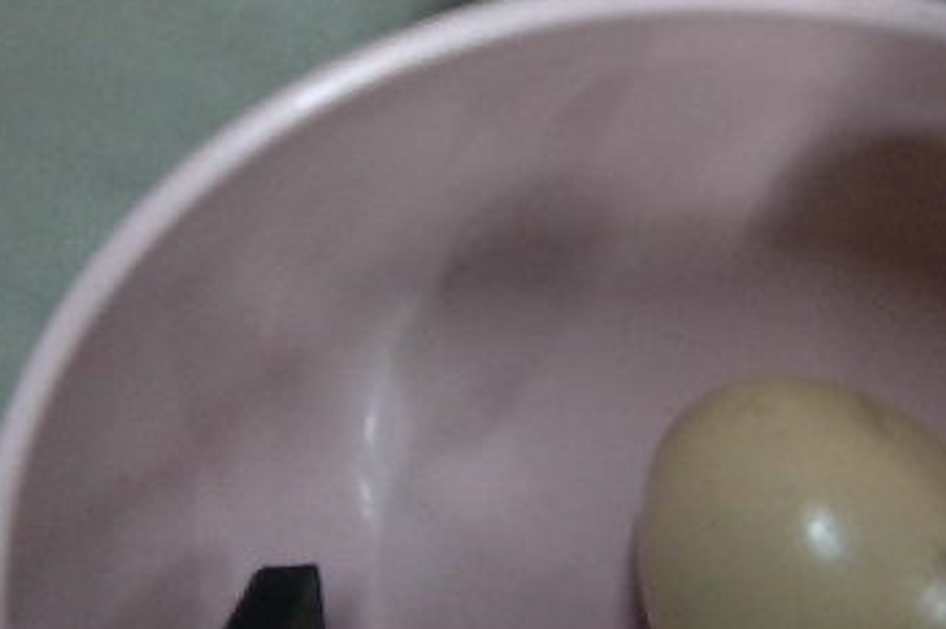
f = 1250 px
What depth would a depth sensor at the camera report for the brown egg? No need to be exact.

13 cm

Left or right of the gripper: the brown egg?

Right

